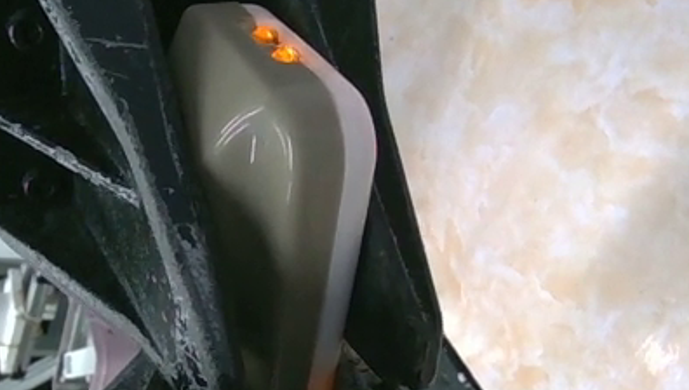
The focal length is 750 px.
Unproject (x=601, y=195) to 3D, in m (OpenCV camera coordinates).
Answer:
(0.126, 0.001, 0.384)

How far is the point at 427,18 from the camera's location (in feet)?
1.708

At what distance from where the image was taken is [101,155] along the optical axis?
120 mm

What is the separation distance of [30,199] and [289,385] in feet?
0.216

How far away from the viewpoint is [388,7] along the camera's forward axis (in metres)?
0.559

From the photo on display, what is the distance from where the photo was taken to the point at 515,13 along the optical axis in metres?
0.450

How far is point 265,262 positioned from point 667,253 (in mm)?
292

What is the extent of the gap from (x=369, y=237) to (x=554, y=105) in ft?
1.087

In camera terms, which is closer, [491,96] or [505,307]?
[505,307]

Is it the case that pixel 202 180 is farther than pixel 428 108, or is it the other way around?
pixel 428 108

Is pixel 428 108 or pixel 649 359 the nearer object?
pixel 649 359

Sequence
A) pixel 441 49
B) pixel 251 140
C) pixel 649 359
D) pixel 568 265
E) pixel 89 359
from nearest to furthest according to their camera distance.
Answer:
pixel 251 140, pixel 649 359, pixel 568 265, pixel 441 49, pixel 89 359

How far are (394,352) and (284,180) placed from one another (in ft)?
0.102

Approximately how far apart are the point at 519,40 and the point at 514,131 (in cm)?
5.2

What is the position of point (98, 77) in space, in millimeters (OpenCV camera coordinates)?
(-33, -16, 101)

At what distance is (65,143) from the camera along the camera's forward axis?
12.4 centimetres

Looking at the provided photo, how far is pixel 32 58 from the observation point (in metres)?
0.133

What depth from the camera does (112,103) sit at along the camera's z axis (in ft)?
0.329

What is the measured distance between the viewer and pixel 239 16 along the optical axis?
0.114 metres

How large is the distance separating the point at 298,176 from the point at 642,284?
300 mm

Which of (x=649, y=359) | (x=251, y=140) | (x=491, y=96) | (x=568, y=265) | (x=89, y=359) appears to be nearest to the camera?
(x=251, y=140)

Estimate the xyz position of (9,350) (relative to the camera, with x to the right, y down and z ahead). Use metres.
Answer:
(-0.653, 0.303, 1.401)

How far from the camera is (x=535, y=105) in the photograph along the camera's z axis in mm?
428
